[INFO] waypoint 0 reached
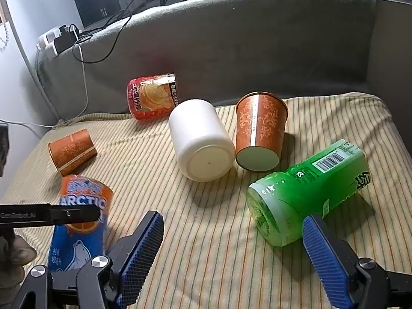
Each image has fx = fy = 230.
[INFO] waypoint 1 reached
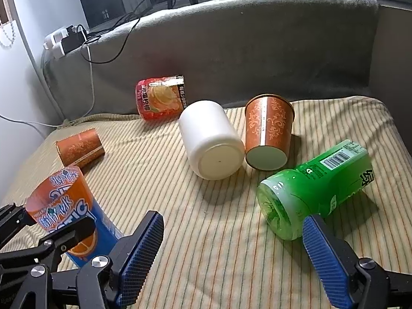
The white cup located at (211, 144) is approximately 6.5 centimeters in width.
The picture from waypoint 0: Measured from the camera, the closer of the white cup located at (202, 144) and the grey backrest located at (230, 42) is the white cup.
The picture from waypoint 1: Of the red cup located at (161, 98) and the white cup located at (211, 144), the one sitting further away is the red cup.
